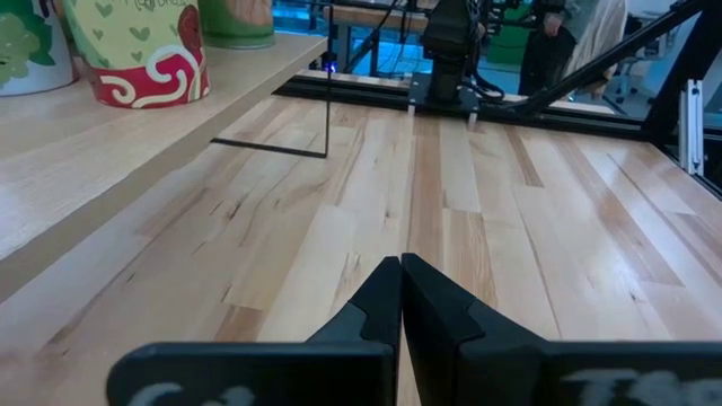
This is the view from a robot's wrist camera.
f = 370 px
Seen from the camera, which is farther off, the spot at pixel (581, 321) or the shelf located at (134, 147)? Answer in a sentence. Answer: My answer is the spot at pixel (581, 321).
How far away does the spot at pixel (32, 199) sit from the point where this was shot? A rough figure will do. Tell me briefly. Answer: Looks like 5 inches.
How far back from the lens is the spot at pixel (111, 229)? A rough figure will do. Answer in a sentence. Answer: I'd estimate 13 inches.
